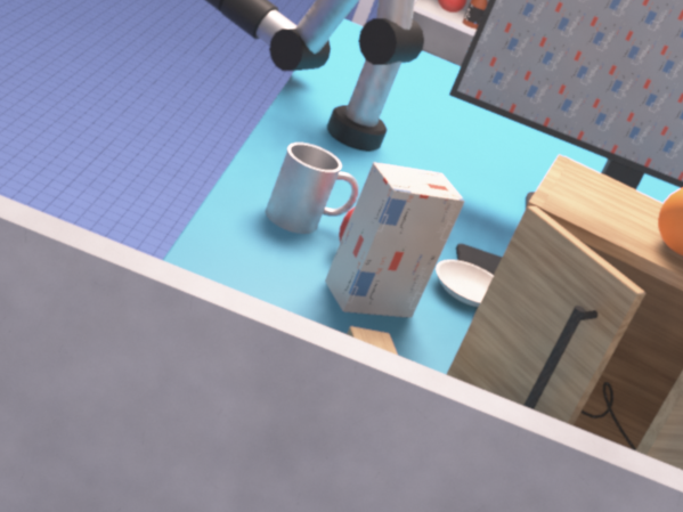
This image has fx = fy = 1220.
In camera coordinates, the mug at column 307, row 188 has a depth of 1.49 meters.
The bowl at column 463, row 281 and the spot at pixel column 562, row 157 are 0.26 meters apart.
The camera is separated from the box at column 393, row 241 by 1.36 meters.
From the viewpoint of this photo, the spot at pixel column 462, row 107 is 2.17 meters away.
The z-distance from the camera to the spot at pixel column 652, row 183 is 2.19 meters.
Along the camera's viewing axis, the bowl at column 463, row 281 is 1.56 meters out.
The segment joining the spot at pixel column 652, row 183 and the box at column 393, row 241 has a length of 0.98 meters.
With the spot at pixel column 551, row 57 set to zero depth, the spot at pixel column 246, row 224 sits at -0.24 meters.
